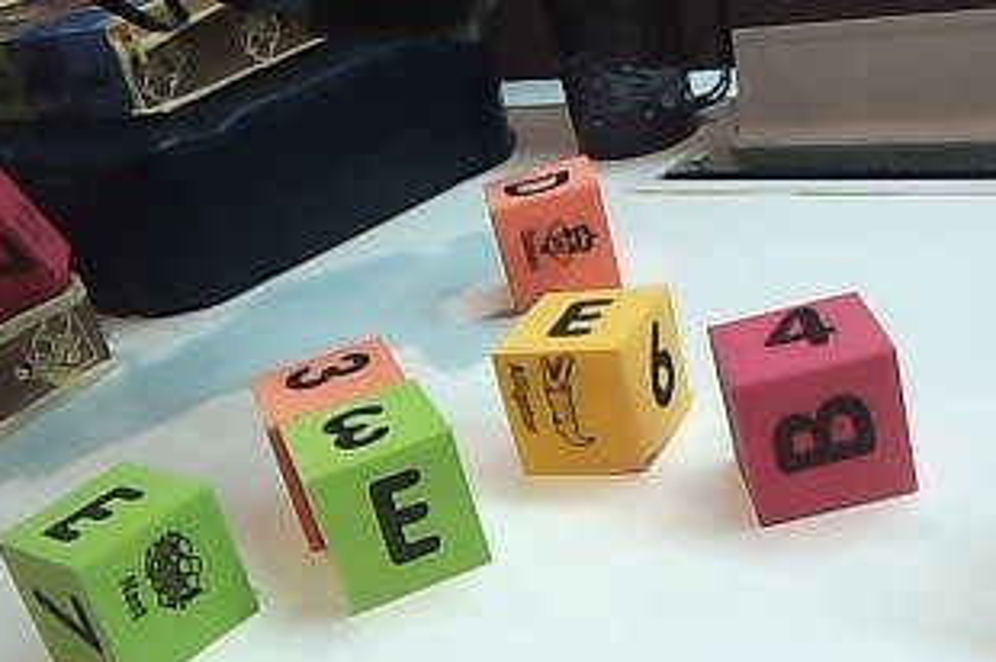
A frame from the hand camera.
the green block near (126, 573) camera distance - 44.8cm
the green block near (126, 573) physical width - 6.8cm
